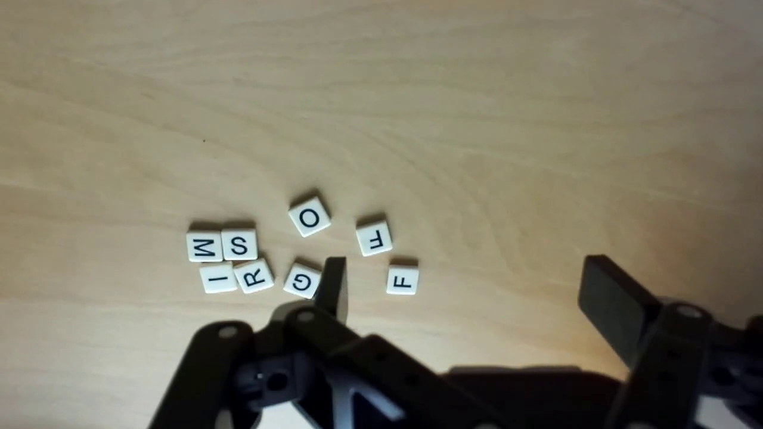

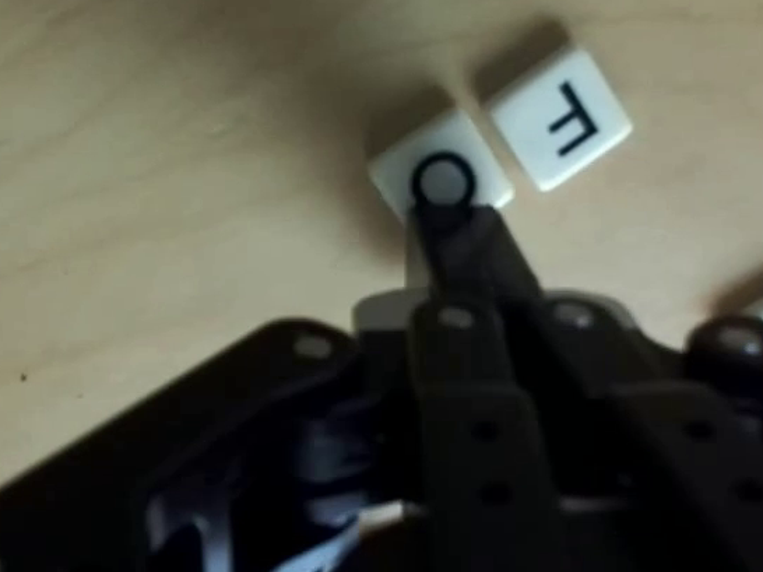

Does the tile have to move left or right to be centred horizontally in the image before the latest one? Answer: Right.
